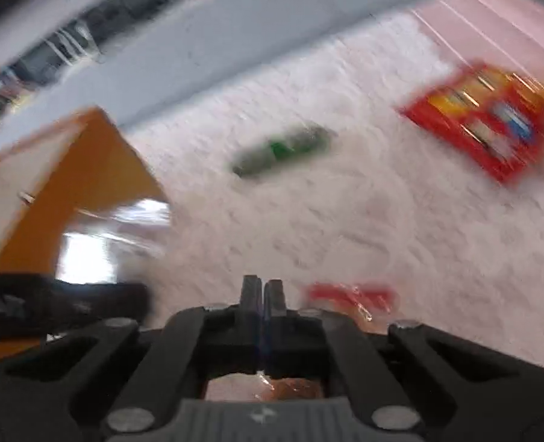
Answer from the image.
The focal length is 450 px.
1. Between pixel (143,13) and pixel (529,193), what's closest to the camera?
pixel (529,193)
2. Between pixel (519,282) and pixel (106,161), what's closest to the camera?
pixel (519,282)
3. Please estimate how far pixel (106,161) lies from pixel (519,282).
31.2 cm
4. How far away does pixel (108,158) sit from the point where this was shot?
35.5 cm
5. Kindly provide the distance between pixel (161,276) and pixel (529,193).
27.2 cm
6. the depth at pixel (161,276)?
34.9 cm
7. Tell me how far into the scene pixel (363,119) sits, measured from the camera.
37.5 cm
